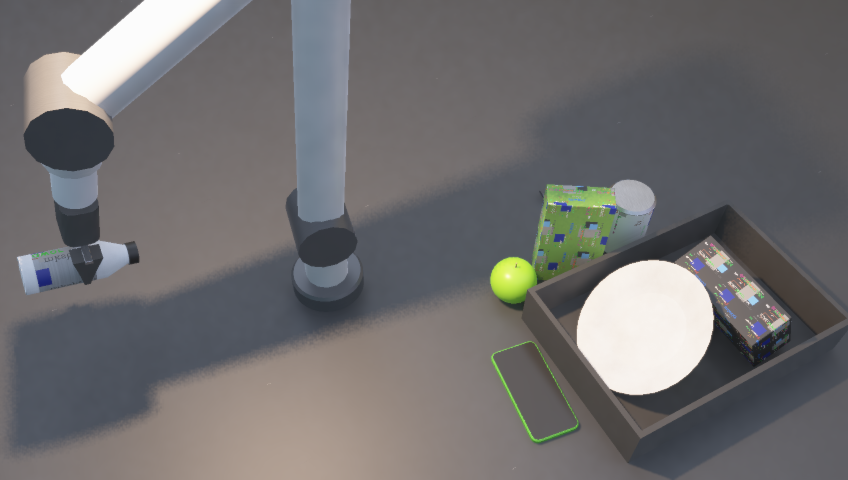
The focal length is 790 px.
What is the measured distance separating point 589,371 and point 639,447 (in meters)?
0.11

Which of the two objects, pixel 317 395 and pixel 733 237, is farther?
pixel 733 237

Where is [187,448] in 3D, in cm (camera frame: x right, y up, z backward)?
(-31.5, -27.8, -104.9)

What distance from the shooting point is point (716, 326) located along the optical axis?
1.18 meters

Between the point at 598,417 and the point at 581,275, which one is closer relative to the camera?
the point at 598,417

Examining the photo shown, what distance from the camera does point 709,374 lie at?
1.13m

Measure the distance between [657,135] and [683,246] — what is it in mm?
268

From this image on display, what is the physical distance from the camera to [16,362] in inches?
44.40

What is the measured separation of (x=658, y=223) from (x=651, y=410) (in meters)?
0.35

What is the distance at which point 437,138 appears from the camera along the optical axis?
143.5cm

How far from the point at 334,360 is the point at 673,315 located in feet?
1.59

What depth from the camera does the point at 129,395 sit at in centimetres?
109.7

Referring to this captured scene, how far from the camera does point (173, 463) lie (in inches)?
40.76

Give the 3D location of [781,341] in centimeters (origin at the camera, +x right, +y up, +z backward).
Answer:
(50.4, -14.3, -111.0)

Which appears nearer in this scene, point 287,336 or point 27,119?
point 27,119

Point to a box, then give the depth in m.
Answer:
(738, 302), 1.083 m

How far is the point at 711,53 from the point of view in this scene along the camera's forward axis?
160.6 centimetres

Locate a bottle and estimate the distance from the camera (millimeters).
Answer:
[63, 271], 994 millimeters

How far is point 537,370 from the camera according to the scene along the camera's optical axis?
112.3cm
